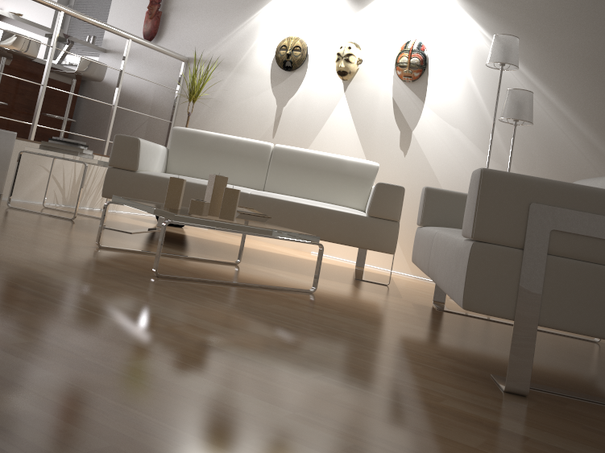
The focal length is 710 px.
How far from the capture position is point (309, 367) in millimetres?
1823

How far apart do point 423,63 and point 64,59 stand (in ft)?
11.9

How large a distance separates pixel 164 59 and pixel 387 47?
2.29 metres

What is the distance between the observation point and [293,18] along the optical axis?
5.88 m

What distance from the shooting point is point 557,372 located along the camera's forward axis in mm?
2478

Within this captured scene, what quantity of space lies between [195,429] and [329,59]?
15.7ft

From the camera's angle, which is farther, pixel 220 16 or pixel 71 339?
pixel 220 16

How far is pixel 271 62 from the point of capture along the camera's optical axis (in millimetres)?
5963

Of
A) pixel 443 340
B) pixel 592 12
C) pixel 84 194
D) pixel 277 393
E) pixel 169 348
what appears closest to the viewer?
pixel 277 393

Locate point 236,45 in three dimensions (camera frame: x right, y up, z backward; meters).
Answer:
(-0.59, 1.61, -6.16)

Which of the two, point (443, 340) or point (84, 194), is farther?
point (84, 194)

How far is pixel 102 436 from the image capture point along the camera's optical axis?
111 cm

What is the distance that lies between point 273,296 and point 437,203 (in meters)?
1.09

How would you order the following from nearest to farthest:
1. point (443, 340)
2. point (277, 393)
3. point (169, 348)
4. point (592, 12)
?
point (277, 393) → point (169, 348) → point (443, 340) → point (592, 12)

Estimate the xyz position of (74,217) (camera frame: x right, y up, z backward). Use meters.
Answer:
(-1.43, 0.05, -4.45)

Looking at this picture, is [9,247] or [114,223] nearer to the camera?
[9,247]

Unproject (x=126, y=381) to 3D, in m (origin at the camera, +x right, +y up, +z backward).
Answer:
(-0.33, -0.29, -1.40)

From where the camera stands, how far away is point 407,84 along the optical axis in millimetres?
5352

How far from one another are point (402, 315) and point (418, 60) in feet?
8.99

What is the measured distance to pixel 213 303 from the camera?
96.6 inches

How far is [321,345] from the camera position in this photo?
6.95 ft

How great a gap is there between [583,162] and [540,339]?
1942 millimetres

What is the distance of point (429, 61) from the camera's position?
527 cm
